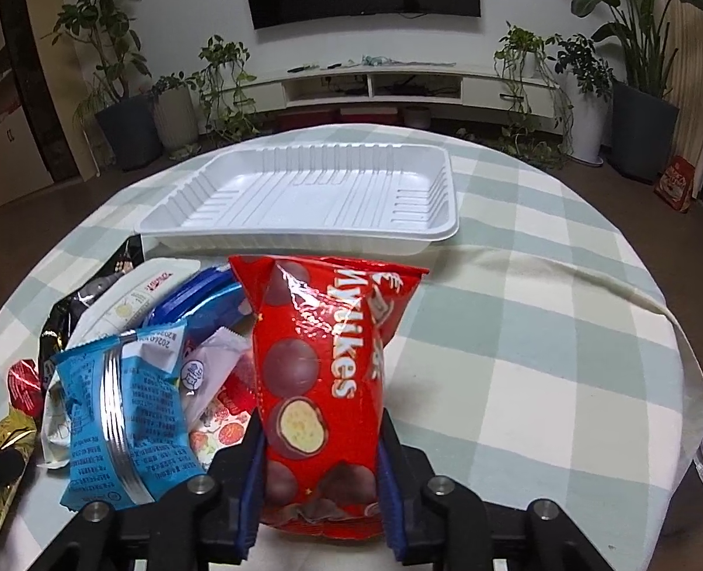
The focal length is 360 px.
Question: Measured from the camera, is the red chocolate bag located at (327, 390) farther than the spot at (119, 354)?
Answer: No.

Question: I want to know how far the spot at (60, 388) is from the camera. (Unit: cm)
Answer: 14.1 cm.

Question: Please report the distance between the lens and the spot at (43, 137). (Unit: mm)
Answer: 2079 mm.

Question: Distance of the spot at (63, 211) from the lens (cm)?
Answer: 190.0 cm.

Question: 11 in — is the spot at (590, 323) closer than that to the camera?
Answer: Yes.

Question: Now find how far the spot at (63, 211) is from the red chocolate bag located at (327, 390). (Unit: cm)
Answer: 276.2 cm.

